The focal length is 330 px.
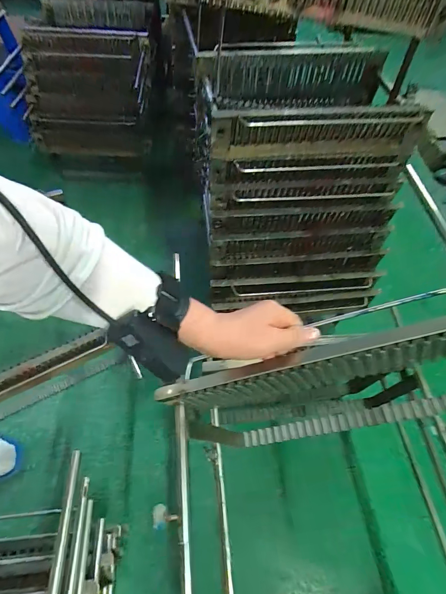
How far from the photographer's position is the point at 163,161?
1.10 meters

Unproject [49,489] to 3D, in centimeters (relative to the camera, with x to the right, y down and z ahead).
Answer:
(-39.0, 43.4, 74.2)

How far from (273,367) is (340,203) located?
0.43 metres

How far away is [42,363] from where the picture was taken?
665mm

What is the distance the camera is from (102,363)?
884mm

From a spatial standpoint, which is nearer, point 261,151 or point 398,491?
point 261,151

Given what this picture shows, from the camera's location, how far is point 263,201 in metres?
0.63

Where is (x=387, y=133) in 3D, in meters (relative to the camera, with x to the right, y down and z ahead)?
(0.306, -0.305, 0.614)

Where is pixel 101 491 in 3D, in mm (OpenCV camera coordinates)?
(-278, 447, 756)

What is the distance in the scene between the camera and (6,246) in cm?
22.2

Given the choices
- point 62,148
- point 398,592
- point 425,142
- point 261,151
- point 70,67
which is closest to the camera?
point 261,151

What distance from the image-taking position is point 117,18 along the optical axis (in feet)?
3.86

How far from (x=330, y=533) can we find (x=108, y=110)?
134.4 centimetres

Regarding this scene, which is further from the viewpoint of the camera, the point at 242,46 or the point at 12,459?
the point at 12,459

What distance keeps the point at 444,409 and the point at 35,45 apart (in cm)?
143.7

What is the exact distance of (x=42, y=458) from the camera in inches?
30.31

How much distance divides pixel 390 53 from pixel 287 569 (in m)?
1.10

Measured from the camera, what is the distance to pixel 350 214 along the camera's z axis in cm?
71.0

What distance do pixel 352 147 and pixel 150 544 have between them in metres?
0.91

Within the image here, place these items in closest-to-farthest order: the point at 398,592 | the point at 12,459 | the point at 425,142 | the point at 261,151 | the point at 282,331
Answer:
1. the point at 282,331
2. the point at 261,151
3. the point at 398,592
4. the point at 12,459
5. the point at 425,142

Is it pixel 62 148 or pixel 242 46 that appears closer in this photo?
pixel 242 46

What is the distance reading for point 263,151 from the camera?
601 mm

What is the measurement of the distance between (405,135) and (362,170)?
0.09 meters
